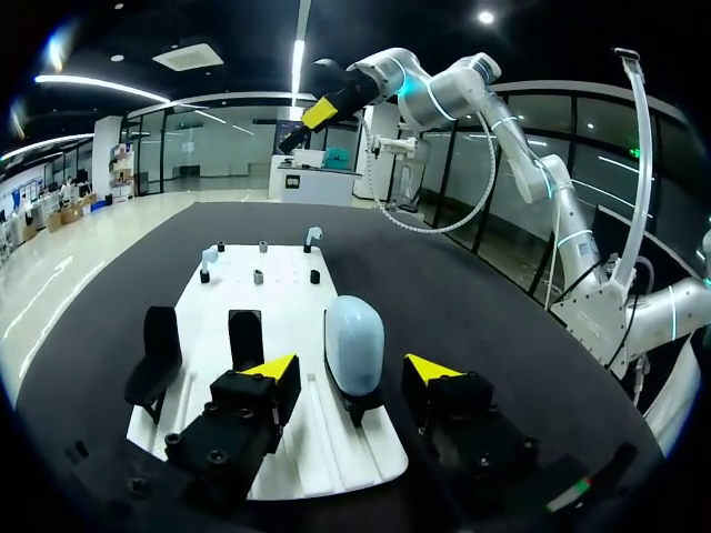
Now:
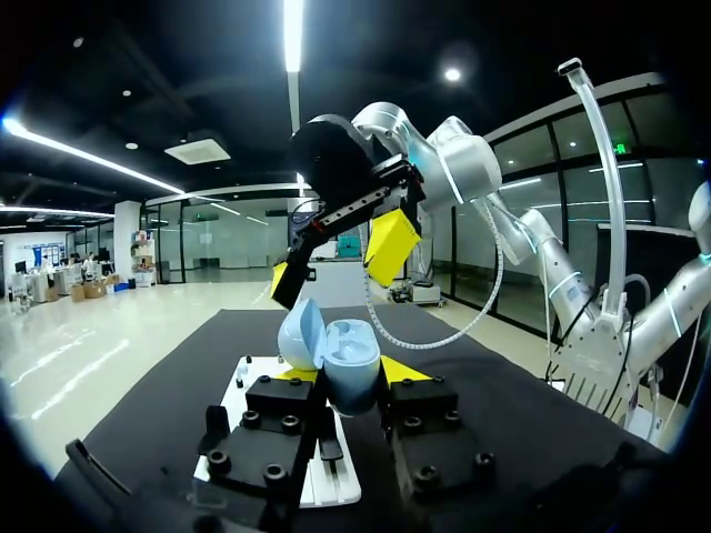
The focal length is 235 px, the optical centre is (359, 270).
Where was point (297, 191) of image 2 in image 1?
[289, 100]
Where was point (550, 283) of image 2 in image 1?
[562, 231]
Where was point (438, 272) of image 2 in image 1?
[423, 201]
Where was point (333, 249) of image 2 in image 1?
[320, 159]
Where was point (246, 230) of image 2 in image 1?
[230, 138]
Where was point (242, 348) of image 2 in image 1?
[215, 238]
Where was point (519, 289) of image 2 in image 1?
[501, 239]
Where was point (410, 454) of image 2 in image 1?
on the gripper
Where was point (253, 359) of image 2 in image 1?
[227, 247]
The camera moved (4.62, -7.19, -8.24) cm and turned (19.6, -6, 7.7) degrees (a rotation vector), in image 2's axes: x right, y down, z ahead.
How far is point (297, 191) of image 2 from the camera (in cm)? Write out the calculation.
Same point in image 1: (289, 100)
Lens distortion: too large to triangulate
Depth: about 502.5 cm
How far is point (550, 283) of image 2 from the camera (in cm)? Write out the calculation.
Same point in image 1: (562, 231)
Lens distortion: too large to triangulate
Depth: about 47.9 cm
